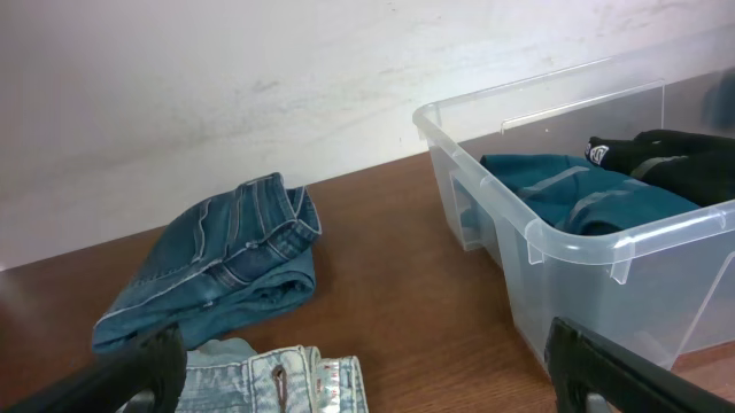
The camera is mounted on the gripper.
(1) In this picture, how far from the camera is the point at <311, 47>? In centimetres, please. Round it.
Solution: about 54 centimetres
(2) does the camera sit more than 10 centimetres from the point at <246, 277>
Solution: yes
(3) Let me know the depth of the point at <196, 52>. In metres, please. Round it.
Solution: about 0.52 metres
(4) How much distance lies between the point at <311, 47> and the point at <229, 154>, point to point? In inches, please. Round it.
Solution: about 8 inches
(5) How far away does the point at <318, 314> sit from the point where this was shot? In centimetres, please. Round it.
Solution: about 36 centimetres
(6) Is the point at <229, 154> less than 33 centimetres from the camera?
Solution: no
